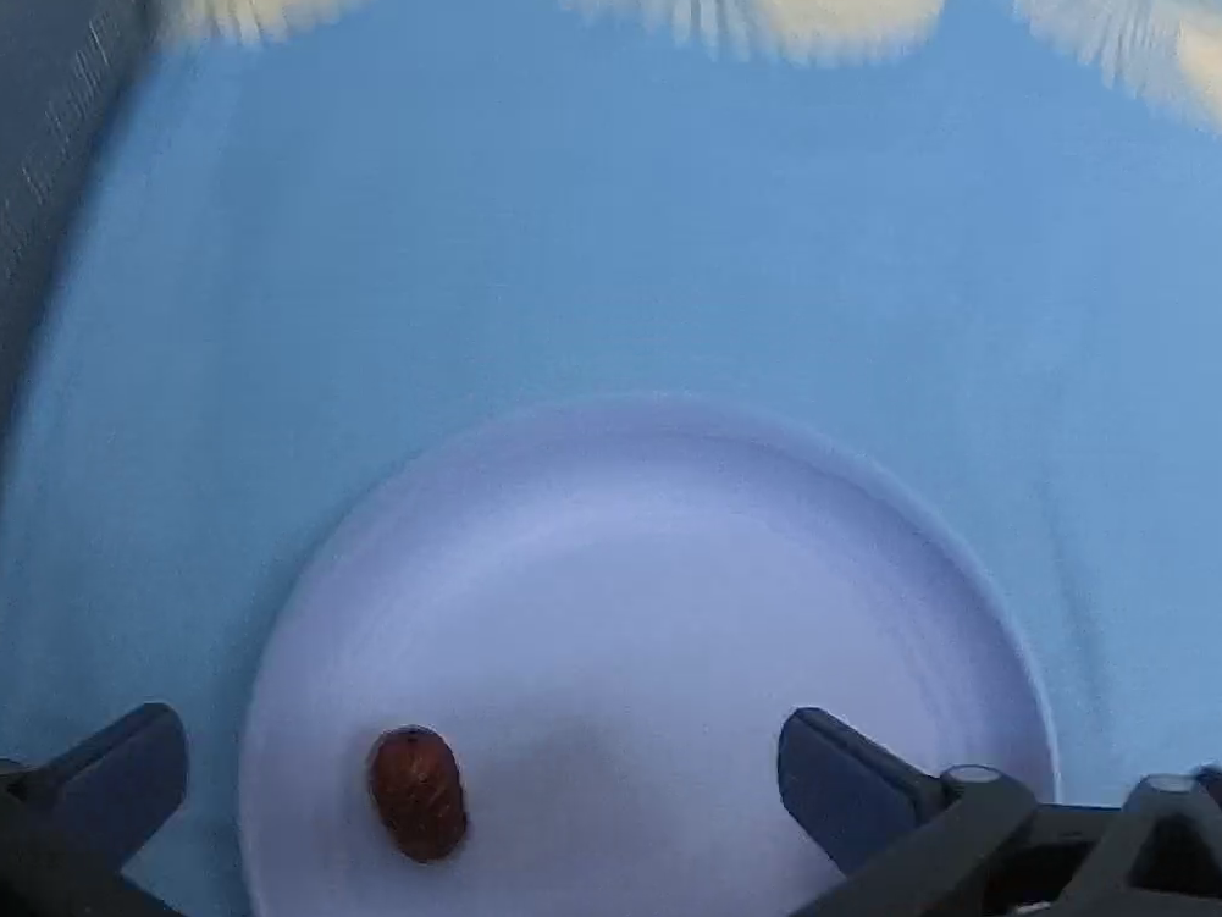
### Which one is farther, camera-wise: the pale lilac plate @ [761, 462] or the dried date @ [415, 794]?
The pale lilac plate.

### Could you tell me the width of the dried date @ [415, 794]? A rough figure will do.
2 cm.

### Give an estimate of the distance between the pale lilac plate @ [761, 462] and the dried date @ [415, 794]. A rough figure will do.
13 cm.

